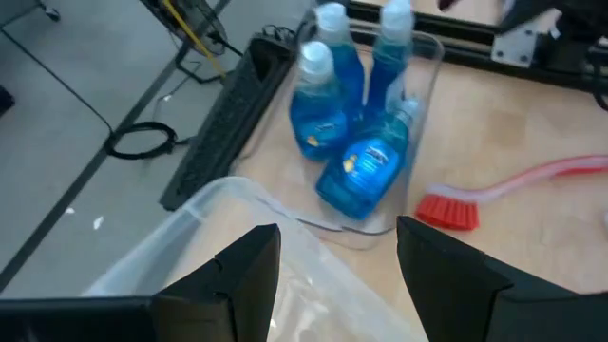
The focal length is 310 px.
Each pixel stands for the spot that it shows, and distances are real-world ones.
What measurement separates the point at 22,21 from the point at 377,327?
3.069 m

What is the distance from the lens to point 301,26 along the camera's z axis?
1.684 ft

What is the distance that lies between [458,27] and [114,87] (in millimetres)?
1868

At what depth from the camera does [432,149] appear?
0.403 m

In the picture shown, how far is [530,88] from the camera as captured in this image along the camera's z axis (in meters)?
0.426

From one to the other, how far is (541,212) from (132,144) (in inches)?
64.24

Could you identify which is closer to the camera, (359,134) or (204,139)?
(359,134)

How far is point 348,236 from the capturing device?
36.4 cm

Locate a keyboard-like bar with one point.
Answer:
(214,142)

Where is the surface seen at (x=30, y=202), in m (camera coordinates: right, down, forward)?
(-1.326, 0.139, 1.463)

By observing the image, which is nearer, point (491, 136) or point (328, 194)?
point (328, 194)

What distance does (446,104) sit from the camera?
0.431m

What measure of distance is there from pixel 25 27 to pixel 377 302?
2.991 meters

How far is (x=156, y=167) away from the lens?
57.50 inches

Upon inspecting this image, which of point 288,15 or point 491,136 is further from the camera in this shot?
point 288,15

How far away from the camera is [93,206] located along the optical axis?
1.410 m

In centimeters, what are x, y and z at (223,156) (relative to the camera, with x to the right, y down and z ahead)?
(-11.5, -2.5, 42.7)

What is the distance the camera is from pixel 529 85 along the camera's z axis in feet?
1.407
